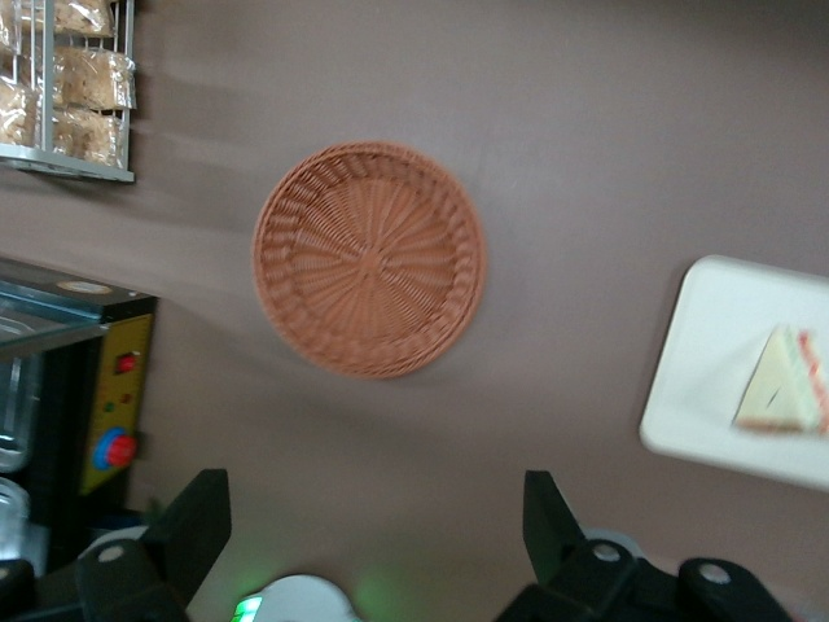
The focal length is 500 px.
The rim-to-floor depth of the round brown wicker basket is 4.4 cm.
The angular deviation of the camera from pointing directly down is 8 deg.
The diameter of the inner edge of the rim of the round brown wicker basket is 27.6 cm.
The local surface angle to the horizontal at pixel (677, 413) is 0 deg.
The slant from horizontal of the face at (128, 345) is 89 deg.
